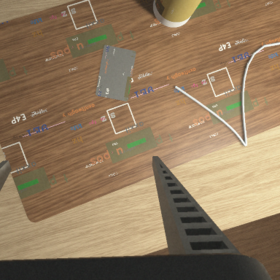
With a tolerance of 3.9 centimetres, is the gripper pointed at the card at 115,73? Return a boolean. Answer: True
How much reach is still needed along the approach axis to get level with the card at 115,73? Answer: 23.5 centimetres.
